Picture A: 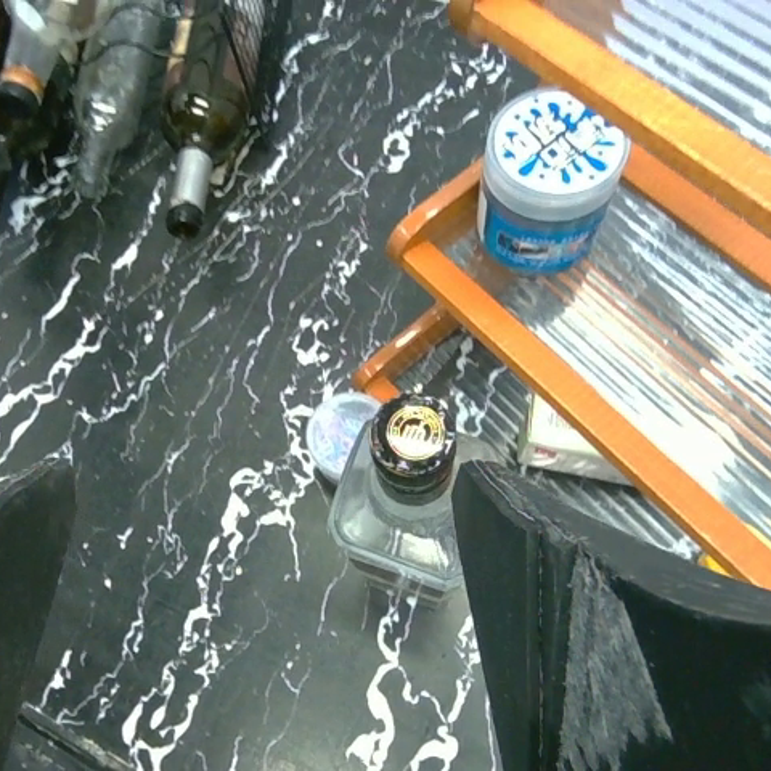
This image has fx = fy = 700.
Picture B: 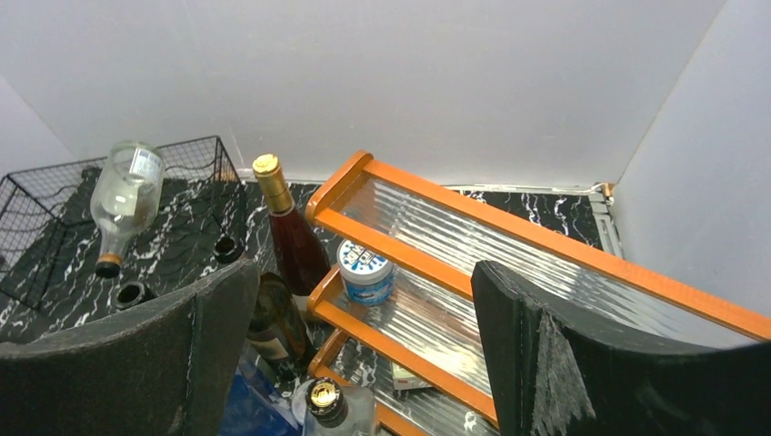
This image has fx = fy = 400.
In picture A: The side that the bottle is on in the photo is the left.
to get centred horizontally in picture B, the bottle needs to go right.
